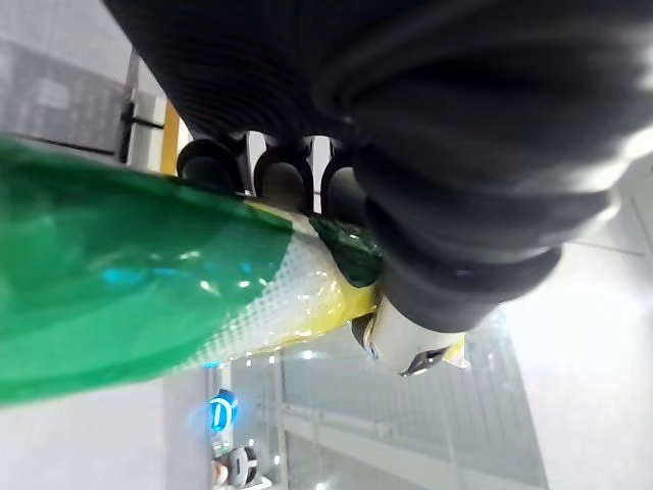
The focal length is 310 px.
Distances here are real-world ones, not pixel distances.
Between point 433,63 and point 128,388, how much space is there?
0.364m

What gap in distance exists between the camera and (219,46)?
6.0 cm

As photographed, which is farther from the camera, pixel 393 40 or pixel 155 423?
pixel 155 423

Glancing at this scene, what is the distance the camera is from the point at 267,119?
0.268 ft

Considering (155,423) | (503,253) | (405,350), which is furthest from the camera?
(155,423)

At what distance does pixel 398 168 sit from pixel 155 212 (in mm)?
44

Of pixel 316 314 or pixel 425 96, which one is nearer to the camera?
pixel 425 96

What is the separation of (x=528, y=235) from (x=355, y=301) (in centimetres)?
4.3

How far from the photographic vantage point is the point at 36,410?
257 mm

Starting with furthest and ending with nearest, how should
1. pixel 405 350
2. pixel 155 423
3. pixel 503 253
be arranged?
pixel 155 423 > pixel 405 350 > pixel 503 253

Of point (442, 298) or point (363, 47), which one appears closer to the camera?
point (363, 47)

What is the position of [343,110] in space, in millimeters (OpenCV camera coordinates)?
(2, -31, 65)

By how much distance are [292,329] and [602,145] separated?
0.066m

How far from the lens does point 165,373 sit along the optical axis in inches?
2.18

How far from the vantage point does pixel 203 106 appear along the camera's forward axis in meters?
0.078

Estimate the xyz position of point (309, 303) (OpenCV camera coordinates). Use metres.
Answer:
(-0.006, 0.011, 0.070)

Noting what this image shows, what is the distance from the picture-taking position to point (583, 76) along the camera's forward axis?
41 mm

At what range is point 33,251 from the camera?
0.039 metres

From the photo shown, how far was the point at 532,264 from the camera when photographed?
6.7 centimetres

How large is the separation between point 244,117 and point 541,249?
77mm

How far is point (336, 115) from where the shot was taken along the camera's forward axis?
7.0 centimetres

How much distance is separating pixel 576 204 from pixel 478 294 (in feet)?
0.088

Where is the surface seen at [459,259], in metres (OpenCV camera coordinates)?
(0.027, 0.001, 0.068)
